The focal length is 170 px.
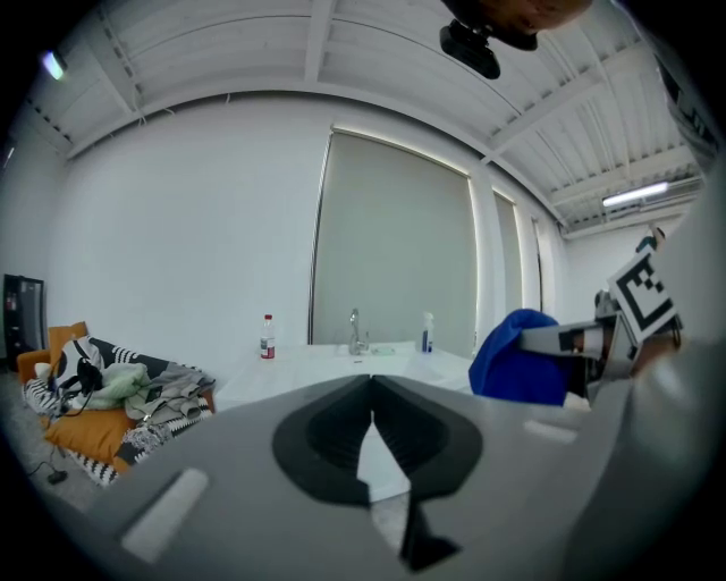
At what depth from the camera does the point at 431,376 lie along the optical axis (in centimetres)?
61.8

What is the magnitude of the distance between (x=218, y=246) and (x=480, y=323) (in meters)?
2.141

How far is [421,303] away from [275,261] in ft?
3.462

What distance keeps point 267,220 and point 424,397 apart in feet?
3.588

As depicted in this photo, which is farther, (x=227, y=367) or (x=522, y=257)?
(x=522, y=257)

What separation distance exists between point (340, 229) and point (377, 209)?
13.06 inches

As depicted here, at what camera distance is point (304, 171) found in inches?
37.15

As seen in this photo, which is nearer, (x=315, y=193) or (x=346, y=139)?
(x=315, y=193)

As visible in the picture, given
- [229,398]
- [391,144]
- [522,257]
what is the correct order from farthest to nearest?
[522,257]
[391,144]
[229,398]

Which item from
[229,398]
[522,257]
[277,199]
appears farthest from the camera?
[522,257]

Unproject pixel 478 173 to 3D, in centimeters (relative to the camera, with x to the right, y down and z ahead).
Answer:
(123.4, -130.5, 148.6)

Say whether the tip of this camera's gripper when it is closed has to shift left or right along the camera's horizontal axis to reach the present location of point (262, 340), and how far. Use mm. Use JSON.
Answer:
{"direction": "left", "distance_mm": 462}

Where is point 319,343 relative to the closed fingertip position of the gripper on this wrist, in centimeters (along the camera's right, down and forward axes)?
(-31.8, 29.2, 95.1)

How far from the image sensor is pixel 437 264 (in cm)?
136.1

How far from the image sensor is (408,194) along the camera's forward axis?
1317mm

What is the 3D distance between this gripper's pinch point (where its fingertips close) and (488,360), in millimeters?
162

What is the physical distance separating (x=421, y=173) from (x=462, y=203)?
535 millimetres

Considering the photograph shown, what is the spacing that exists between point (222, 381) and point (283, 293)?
631mm

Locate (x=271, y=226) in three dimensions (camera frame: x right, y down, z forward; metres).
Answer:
(-0.545, -0.365, 0.872)

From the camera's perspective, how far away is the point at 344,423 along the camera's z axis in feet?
0.244

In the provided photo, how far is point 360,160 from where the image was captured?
47.52 inches

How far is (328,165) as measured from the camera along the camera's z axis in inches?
44.52

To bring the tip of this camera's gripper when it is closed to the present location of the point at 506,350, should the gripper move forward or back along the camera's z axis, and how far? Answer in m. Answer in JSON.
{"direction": "forward", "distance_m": 0.062}

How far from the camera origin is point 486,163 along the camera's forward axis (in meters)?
1.505

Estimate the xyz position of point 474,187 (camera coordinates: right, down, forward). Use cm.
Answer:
(119.9, -114.4, 155.8)

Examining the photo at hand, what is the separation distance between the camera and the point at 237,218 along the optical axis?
2.655 feet

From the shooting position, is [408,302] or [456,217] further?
[456,217]
